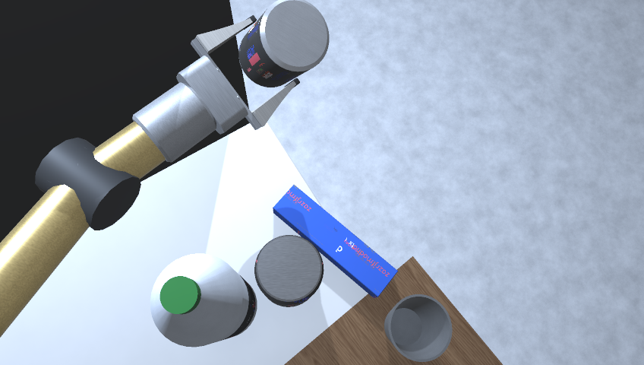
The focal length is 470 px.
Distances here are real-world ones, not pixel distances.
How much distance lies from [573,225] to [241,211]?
133.9 centimetres

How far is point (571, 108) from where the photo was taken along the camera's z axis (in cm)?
174.2

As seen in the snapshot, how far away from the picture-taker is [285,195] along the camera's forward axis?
690mm

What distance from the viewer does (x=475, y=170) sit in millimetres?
1644

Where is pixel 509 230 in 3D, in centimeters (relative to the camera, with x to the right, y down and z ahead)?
(63.9, 16.1, 159.2)

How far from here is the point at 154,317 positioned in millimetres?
440

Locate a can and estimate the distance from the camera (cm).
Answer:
(284,43), 46.7 cm

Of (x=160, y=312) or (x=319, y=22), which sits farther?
(x=319, y=22)

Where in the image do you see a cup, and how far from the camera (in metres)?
[419,328], 0.682 metres

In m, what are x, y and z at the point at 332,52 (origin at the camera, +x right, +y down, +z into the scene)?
(0.038, -0.480, 1.736)

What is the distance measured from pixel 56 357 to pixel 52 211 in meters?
0.340

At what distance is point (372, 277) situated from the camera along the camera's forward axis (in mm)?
665

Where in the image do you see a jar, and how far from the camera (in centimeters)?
(288, 270), 57.0 centimeters

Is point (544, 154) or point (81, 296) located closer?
point (81, 296)

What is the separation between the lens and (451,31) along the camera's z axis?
5.902ft

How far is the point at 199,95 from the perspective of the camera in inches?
18.55

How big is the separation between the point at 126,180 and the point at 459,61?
1.565 meters

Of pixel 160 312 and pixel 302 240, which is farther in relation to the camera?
pixel 302 240

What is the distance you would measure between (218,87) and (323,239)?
11.31 inches

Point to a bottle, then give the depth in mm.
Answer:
(201, 301), 398 mm

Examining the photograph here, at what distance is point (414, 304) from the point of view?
25.92 inches
